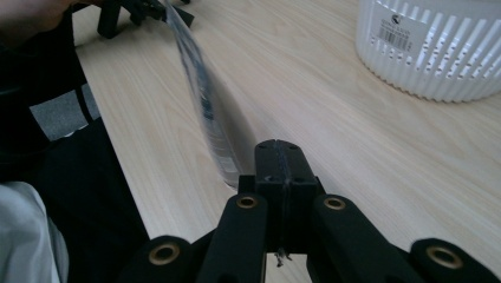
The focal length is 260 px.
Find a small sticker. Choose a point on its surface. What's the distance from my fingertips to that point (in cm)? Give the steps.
Where the fingertips would meet: at (270, 156), depth ≈ 11.2 cm
Small sticker: at (401, 31), depth ≈ 20.1 cm
Ahead = object depth − fingertip depth = 20.1 − 11.2 = 8.9 cm
Right of the fingertips ≈ 11.0 cm
Down from the fingertips ≈ -9.3 cm
Total distance = √(ahead² + right² + down²) = √(8.9² + 11.0² + (-9.3)²) = 16.9 cm
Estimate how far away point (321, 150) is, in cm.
22.3
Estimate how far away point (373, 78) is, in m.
0.26
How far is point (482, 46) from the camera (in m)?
0.18
